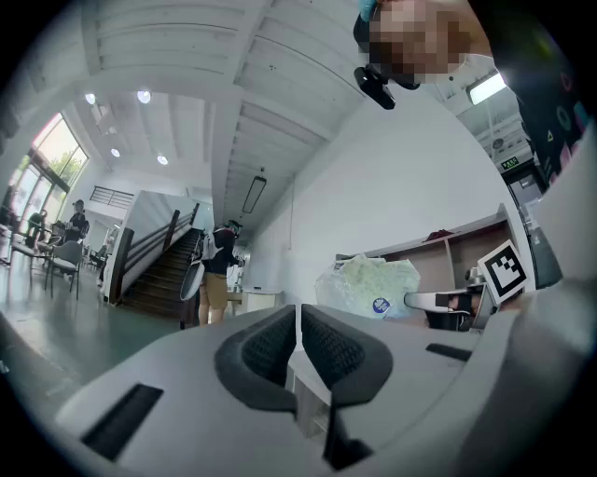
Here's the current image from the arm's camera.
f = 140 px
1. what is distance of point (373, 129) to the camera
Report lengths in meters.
The depth is 0.964 meters.
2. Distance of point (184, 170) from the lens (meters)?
Estimated at 2.978 meters.
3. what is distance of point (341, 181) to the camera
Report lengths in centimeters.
About 125.3 centimeters from the camera.
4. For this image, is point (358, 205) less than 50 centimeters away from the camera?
Nope
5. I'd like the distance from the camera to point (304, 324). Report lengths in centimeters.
9.7 centimeters or so.
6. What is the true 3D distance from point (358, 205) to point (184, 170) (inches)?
Just about 170.7 inches.
